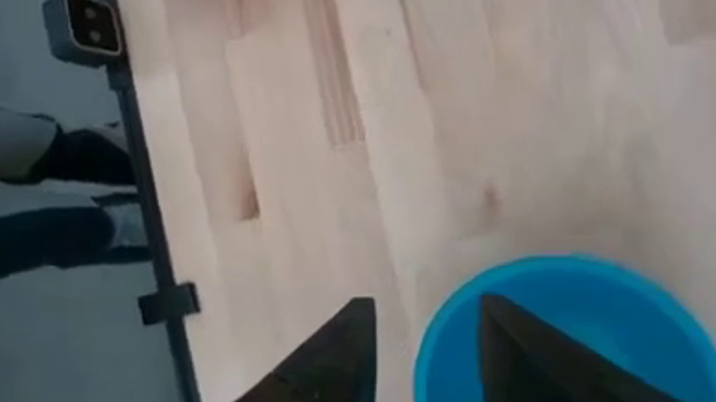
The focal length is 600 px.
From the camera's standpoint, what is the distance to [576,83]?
0.346 m

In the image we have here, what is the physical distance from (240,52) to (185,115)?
68mm

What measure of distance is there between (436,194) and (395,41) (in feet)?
0.339

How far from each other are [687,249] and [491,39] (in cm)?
16.5

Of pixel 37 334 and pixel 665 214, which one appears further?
pixel 37 334

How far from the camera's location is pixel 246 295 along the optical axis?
17.53 inches

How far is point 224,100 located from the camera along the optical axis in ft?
1.469

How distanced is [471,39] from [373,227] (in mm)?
136

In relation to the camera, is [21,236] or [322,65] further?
[21,236]

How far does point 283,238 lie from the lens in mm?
431

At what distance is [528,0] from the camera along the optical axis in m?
0.355

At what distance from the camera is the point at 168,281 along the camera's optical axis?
1.557 ft

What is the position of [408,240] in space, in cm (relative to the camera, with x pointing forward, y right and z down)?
(39.1, 3.3, 2.6)

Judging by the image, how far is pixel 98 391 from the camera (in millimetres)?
1444

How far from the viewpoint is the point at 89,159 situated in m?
1.108

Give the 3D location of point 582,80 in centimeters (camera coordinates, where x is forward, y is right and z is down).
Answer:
(34.4, 13.0, -7.0)

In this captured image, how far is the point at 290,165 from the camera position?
426mm

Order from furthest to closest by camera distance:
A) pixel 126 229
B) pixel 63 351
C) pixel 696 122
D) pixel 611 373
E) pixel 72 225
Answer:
pixel 63 351
pixel 126 229
pixel 72 225
pixel 696 122
pixel 611 373

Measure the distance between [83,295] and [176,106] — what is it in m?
1.156

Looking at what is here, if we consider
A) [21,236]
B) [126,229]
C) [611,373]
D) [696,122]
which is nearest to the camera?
[611,373]

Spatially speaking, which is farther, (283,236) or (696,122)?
(283,236)

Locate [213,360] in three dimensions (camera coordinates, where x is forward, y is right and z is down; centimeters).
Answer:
(46.0, -11.2, 12.4)

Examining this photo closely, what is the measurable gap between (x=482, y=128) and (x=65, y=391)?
1.480 meters
